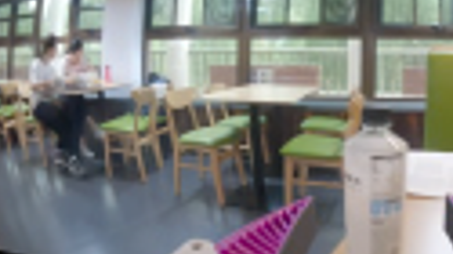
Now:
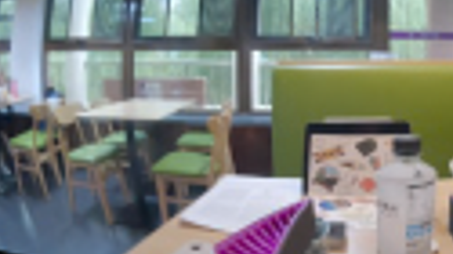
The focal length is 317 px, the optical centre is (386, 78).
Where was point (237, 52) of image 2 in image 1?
[361, 40]
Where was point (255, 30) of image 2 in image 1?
[379, 19]
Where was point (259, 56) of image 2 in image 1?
[383, 44]
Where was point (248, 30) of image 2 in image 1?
[371, 19]
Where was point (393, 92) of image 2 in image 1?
out of view
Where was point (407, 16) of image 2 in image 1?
out of view
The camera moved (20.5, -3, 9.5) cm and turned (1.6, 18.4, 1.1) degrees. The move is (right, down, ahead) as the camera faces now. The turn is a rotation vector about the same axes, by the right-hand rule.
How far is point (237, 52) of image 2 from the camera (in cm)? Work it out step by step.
Match in image 1: (361, 40)
Lens distortion: too large to triangulate
Estimated depth ~ 288.4 cm
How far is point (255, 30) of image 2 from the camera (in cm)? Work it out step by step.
Match in image 1: (379, 19)
Lens distortion: too large to triangulate
Estimated depth ~ 293.2 cm
